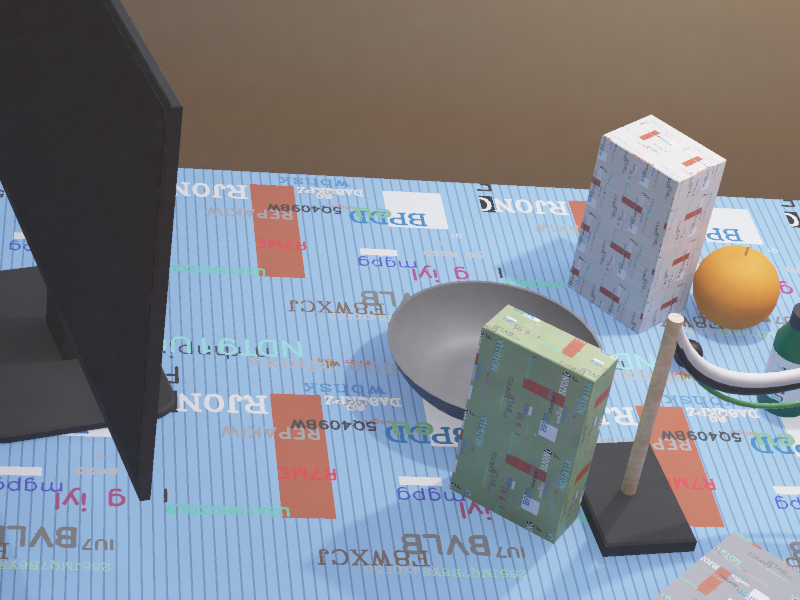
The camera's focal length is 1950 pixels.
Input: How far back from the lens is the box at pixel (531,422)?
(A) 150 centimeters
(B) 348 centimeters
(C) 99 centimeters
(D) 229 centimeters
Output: A
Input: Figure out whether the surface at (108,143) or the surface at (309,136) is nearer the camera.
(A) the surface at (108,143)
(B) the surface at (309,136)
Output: A
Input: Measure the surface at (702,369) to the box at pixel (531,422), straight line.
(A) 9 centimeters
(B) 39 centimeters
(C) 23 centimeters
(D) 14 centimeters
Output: D
